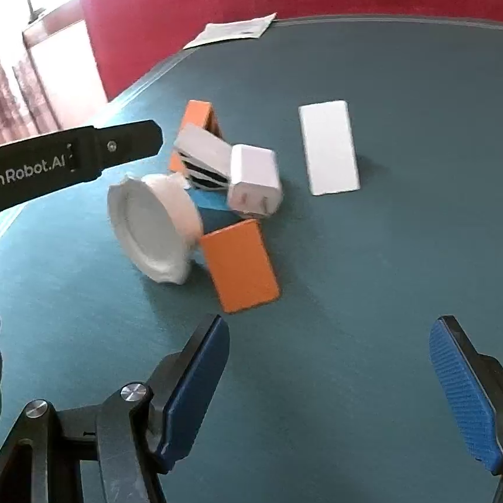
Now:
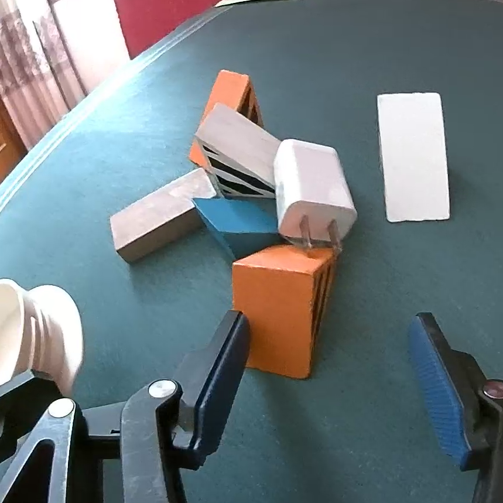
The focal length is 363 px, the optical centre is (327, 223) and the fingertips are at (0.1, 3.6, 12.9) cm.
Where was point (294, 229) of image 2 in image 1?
[239, 204]
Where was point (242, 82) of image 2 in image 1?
[206, 107]
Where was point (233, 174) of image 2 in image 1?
[202, 173]
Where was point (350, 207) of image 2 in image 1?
[277, 187]
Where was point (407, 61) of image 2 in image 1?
[340, 81]
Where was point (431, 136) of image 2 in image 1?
[342, 132]
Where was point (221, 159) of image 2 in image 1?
[193, 162]
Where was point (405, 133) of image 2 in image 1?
[322, 132]
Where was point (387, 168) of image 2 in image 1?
[311, 158]
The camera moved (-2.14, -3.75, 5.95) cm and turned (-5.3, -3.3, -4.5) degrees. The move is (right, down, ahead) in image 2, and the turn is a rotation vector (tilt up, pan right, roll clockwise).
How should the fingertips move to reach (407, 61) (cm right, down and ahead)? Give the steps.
Same point in image 1: (340, 81)
Lens distortion: too large to triangulate
Depth by eye ≈ 26.4 cm
Right of the camera ≈ 6.4 cm
Down from the camera ≈ -13.0 cm
Offset = (right, down, depth) - fingertips = (6.4, -13.0, 26.4) - (0.1, 3.6, 12.9) = (6.3, -16.6, 13.5) cm
Would closing now pinch that exact spot? no
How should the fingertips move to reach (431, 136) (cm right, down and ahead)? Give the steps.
Same point in image 1: (342, 132)
Lens distortion: too large to triangulate
Depth by eye ≈ 15.6 cm
Right of the camera ≈ 4.7 cm
Down from the camera ≈ -4.0 cm
Offset = (right, down, depth) - fingertips = (4.7, -4.0, 15.6) - (0.1, 3.6, 12.9) = (4.6, -7.6, 2.7) cm
Would closing now pinch that exact spot? no
